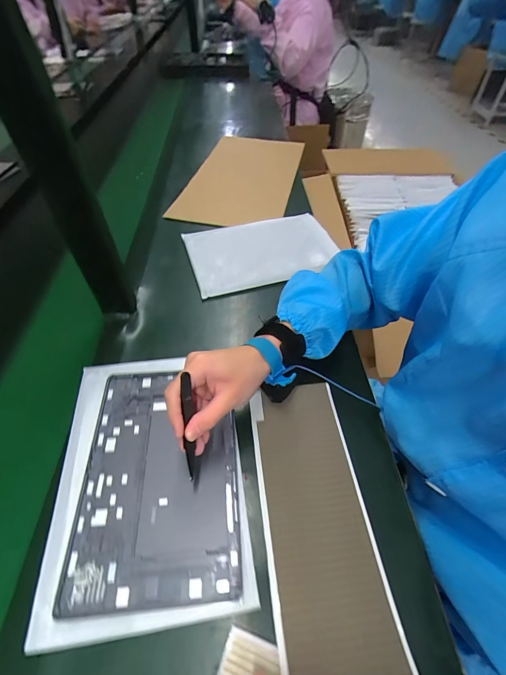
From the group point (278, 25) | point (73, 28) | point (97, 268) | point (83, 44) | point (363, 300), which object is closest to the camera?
point (363, 300)

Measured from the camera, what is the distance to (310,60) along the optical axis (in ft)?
5.469

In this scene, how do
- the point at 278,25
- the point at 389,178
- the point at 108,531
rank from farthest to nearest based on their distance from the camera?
the point at 278,25
the point at 389,178
the point at 108,531

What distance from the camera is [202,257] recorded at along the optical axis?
609 millimetres

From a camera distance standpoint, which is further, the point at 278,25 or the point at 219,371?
the point at 278,25

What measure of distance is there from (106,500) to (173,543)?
87 millimetres

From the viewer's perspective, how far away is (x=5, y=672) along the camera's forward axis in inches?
10.33

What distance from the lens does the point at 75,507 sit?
34.3cm

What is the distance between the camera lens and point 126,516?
34.0cm

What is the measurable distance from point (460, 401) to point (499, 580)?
132 millimetres

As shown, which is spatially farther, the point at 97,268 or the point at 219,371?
the point at 97,268

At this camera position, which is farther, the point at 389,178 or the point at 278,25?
the point at 278,25

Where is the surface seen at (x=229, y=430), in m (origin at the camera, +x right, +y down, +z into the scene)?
(-0.028, 0.114, 0.396)

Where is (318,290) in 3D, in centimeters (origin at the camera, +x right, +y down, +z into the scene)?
(8.1, -5.8, 40.2)

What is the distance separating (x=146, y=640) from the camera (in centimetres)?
28.4

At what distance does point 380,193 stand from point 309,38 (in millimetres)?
1150

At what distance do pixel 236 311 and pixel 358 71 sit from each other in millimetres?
2384

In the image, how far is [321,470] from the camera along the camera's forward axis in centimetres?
41.9

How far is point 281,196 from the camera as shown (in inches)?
49.09

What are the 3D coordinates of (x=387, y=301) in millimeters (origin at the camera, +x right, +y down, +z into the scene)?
(159, -42, 384)

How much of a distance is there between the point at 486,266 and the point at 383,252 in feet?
0.453

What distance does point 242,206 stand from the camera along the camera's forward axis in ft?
3.940

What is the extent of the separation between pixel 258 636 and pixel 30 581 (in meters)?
0.219
